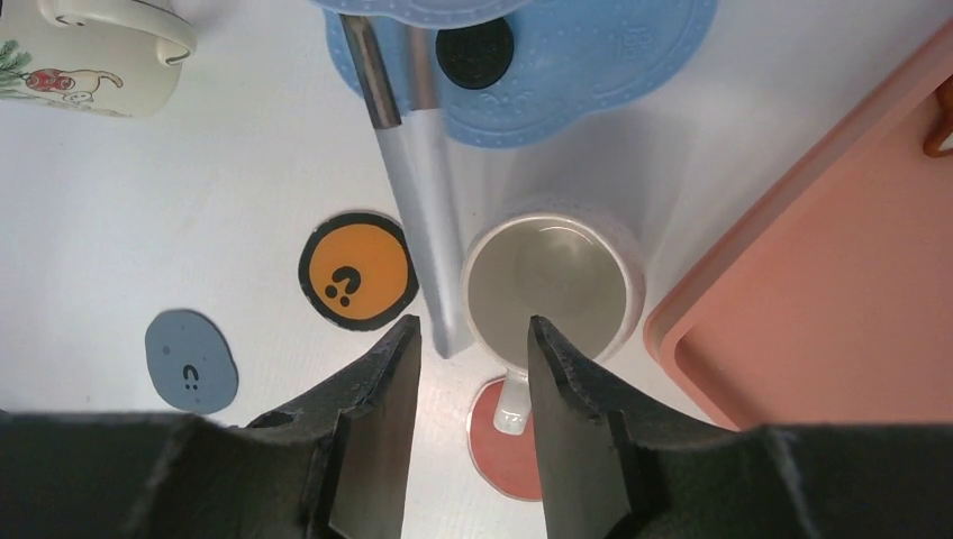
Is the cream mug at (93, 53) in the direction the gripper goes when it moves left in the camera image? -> yes
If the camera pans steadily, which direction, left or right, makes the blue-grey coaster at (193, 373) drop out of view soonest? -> right
